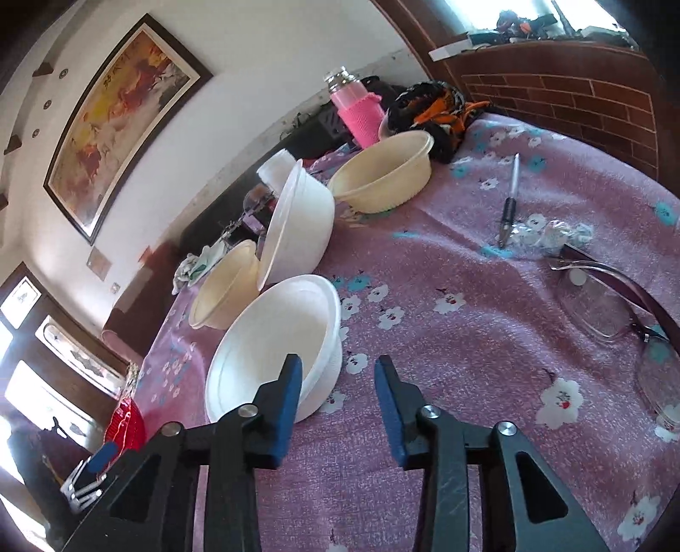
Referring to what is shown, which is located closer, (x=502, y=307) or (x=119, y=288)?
(x=502, y=307)

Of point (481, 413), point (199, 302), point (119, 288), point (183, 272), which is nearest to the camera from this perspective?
point (481, 413)

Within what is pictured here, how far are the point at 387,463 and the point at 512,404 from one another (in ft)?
0.235

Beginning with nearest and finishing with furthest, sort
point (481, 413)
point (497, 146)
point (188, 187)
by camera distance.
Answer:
point (481, 413) → point (497, 146) → point (188, 187)

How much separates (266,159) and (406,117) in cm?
136.9

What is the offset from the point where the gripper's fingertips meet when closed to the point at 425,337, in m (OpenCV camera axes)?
(0.055, -0.009, 0.027)

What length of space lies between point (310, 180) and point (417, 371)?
0.196 m

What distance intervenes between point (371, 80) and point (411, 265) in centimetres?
163.6

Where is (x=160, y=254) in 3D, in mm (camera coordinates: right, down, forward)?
(-1318, -291, 1624)

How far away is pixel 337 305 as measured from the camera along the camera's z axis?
0.159 metres

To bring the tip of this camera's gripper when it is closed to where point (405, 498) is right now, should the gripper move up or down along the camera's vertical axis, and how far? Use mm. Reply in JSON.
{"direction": "down", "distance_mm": 65}

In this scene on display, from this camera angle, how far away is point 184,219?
174.3 cm

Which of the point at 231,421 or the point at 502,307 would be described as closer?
the point at 231,421

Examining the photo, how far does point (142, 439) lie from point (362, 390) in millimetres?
375

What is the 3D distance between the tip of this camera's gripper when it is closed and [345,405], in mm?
47

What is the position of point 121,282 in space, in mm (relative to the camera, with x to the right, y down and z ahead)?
(-2159, -109, 1980)

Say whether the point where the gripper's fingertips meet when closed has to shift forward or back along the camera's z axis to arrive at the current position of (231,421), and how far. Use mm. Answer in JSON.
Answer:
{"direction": "back", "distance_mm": 60}

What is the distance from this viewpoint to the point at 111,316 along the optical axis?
1.085 metres

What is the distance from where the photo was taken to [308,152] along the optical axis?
1.370 meters

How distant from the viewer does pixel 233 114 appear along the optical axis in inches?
52.63

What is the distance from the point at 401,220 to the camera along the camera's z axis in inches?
10.01

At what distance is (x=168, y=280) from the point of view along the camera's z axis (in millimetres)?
1598

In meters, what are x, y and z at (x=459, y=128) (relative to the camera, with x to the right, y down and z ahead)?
(0.165, -0.219, 0.268)

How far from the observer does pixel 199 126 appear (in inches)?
52.52

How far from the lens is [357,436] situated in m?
0.138

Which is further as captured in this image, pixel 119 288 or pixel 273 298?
pixel 119 288

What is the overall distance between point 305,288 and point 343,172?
8.46 inches
